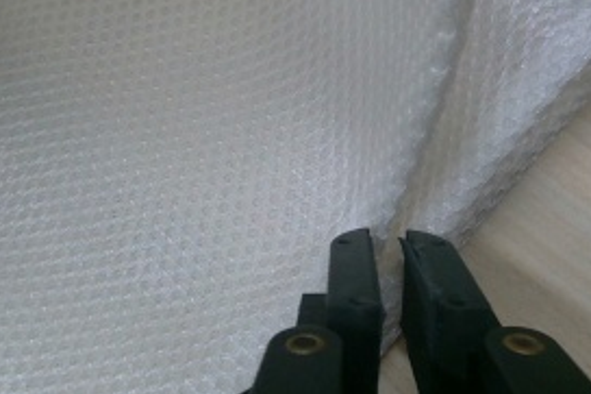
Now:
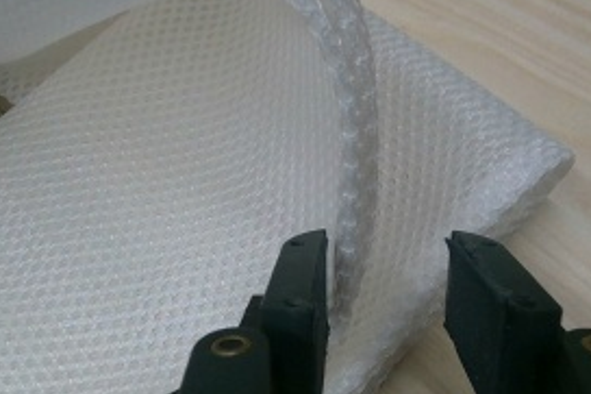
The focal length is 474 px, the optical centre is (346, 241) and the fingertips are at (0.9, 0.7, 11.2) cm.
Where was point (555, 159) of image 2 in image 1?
out of view
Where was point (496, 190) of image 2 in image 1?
[531, 84]
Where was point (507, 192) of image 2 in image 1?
[545, 86]
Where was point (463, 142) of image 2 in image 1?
[491, 27]
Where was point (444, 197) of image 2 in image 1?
[469, 98]
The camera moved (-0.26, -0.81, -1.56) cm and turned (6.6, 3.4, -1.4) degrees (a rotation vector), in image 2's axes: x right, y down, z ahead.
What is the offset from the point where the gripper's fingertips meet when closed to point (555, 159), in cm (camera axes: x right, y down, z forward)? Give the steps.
Same point in image 1: out of view, so can't triangulate
Depth ≈ 12.0 cm
Right of the camera = (x - centre x) * depth / focal length = (555 - 346) * 12.0 / 474 = 5.3 cm
Down from the camera = (y - centre y) * depth / focal length = (159 - 241) * 12.0 / 474 = -2.1 cm
From the fingertips = (right, down, depth) - fingertips = (5.3, -2.1, 12.0) - (0.9, 0.7, 11.2) = (4.4, -2.8, 0.8) cm
Is that point where the fingertips would close? no
